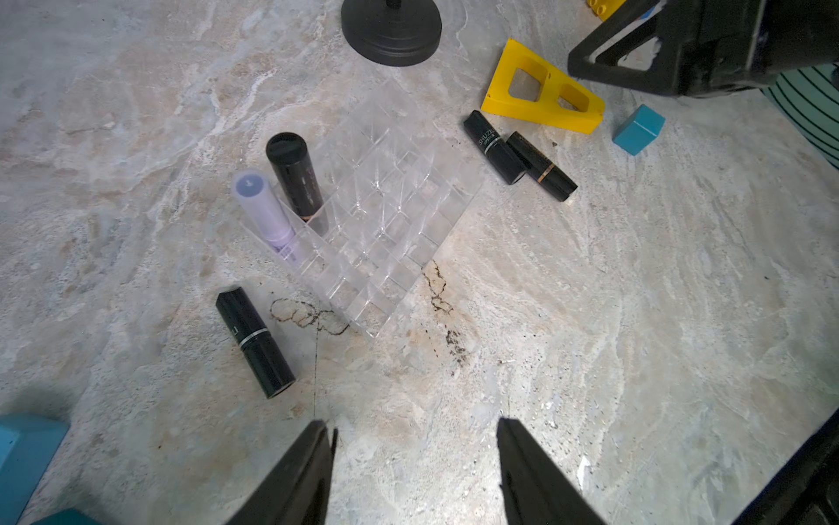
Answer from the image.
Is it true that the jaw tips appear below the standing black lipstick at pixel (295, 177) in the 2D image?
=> yes
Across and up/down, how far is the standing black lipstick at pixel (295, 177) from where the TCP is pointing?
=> left by 64 millimeters and up by 57 millimeters
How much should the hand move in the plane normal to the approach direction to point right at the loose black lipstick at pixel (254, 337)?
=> left by 108 millimeters and down by 42 millimeters
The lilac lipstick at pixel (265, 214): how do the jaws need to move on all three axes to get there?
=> left by 78 millimeters, up by 42 millimeters and forward by 86 millimeters
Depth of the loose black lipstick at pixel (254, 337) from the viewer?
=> 200 millimeters
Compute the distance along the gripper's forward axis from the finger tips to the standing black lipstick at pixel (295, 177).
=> 101 millimeters
